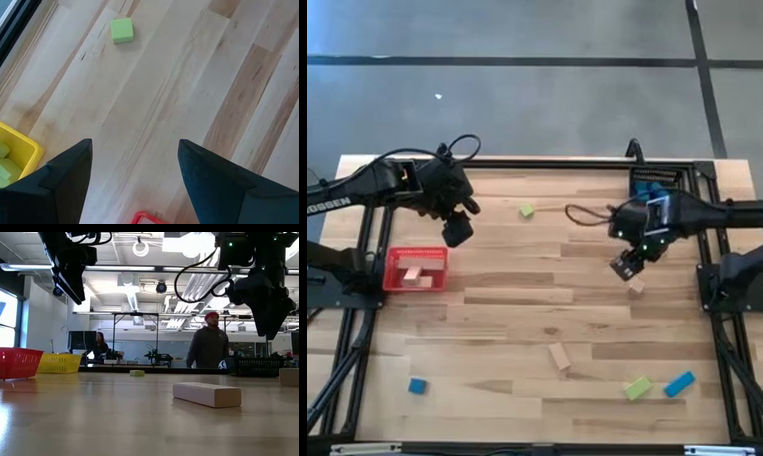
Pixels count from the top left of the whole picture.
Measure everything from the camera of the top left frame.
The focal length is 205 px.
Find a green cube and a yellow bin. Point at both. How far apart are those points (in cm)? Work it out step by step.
Green cube: at (121, 31), depth ≈ 29.8 cm
Yellow bin: at (11, 140), depth ≈ 29.8 cm
Gap in the image plane ≈ 22.7 cm
Depth gap = 29.8 - 29.8 = 0.0 cm
Distance = √(gap in the image plane² + depth gap²) = √(22.7² + 0.0²) = 22.7 cm
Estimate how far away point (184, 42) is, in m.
0.305
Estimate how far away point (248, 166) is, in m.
0.277
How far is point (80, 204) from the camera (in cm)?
8.3
